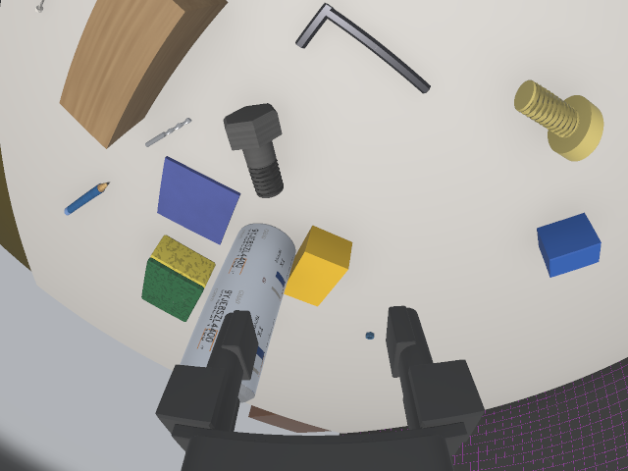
**Question:** If you measured straight from the bolt located at (x=251, y=136) to the tile located at (x=195, y=200) with a ruler, what would you get?
1) 11 cm 2) 7 cm 3) 18 cm 4) 4 cm
**Answer:** 1

**Question:** Judging from the image, how far is the hex key located at (x=363, y=39) from the can located at (x=245, y=288)?
1) 50 cm 2) 17 cm 3) 29 cm
**Answer:** 2

**Question:** Estimate the distance from the camera to the tile located at (x=195, y=200).
1) 43 cm 2) 15 cm 3) 25 cm
**Answer:** 3

**Question:** Depth of the bolt located at (x=251, y=136) from the viewer?
1) 17 cm 2) 10 cm 3) 29 cm
**Answer:** 1

**Question:** The hex key located at (x=363, y=39) — depth?
1) 30 cm 2) 14 cm 3) 7 cm
**Answer:** 2

**Question:** Camera distance of the can located at (x=245, y=288)?
1) 10 cm 2) 21 cm
**Answer:** 2

